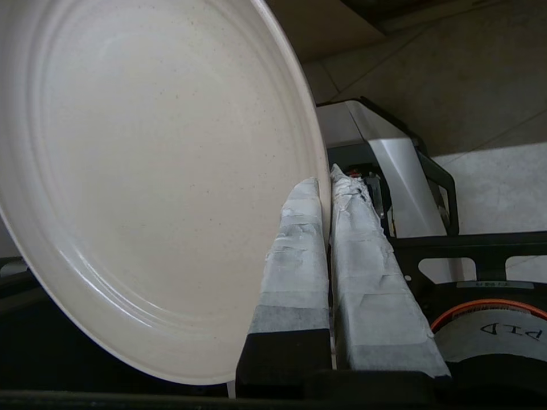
Input: What distance is the surface at (54, 183) from the camera at?
Output: roughly 248mm
Input: For the log: distance between the surface at (47, 179) and the surface at (530, 87)?
Output: roughly 1049mm
Input: From the camera, how far is the surface at (448, 62)?
Output: roughly 936mm
Input: In this picture, how far from the camera is the surface at (174, 282)?
Output: roughly 231mm
